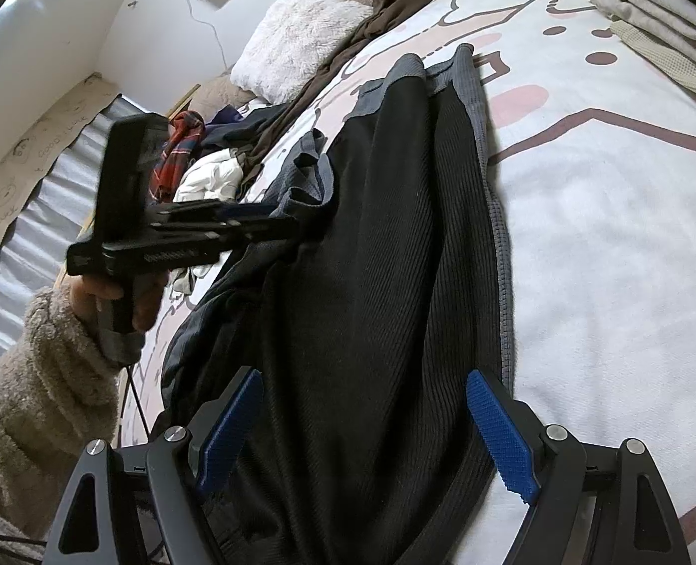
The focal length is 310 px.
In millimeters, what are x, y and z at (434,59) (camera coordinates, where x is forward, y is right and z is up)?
(281, 97, 266)

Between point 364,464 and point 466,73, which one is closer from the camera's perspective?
point 364,464

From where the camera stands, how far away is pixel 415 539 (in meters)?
0.086

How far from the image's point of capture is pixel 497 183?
14.3 centimetres

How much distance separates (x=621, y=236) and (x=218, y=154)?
664mm

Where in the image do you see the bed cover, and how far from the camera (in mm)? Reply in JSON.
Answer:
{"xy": [613, 245], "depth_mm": 85}

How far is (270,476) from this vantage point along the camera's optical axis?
0.146m

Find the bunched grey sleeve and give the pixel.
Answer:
[309,180]

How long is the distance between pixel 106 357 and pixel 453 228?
28.6 cm

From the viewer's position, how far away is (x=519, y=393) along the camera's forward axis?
9.2cm

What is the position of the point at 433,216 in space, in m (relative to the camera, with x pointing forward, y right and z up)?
(0.146, 0.042, 0.033)

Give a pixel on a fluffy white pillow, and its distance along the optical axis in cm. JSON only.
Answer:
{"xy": [294, 46], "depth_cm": 62.2}

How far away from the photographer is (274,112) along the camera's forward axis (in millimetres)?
636

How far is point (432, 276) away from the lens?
5.29 inches

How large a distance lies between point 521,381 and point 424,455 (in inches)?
1.82

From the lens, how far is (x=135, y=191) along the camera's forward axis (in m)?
0.155

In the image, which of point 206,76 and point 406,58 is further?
point 206,76

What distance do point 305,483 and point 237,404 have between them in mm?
73

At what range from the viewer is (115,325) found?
196mm

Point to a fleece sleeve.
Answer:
(39, 370)

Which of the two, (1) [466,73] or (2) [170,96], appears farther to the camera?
(2) [170,96]
